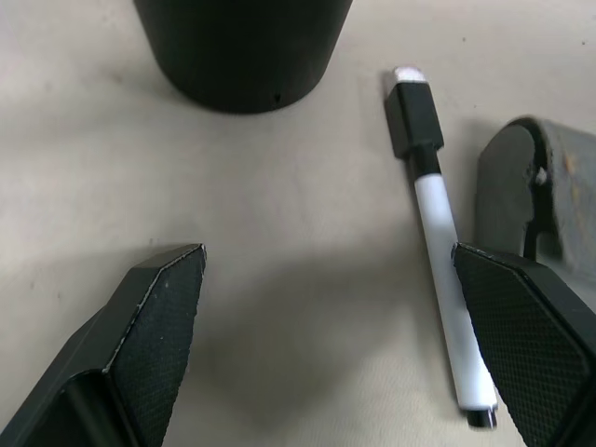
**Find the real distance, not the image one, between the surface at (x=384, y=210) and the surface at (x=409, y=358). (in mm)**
Approx. 45 mm

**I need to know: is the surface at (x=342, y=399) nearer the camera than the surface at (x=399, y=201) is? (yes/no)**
Yes

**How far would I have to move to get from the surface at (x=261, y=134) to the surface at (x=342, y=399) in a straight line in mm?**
Approx. 82 mm

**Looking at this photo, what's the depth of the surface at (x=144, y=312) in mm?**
Approx. 65 mm

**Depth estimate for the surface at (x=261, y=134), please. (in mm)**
Approx. 120 mm

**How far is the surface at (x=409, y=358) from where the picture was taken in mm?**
Approx. 103 mm

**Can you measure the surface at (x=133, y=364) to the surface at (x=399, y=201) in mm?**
Approx. 90 mm

